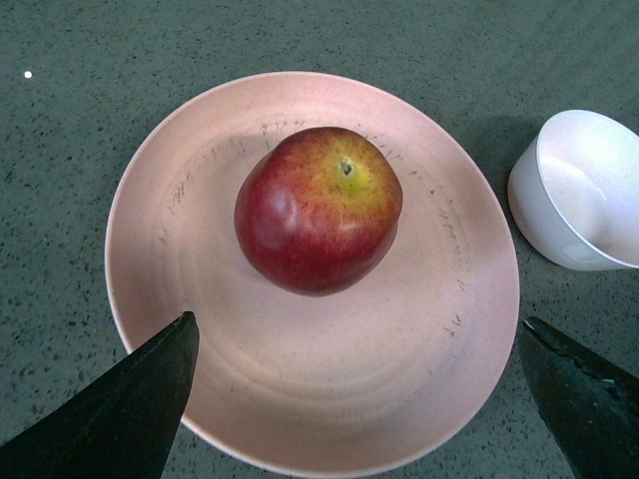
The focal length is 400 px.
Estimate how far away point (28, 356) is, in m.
0.176
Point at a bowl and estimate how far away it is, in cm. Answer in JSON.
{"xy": [573, 182], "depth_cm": 30.8}
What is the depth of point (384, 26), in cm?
33.5
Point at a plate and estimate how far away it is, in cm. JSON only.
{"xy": [346, 383], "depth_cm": 20.5}
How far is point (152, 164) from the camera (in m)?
0.207
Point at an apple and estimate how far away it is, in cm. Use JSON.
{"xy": [318, 205], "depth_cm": 16.6}
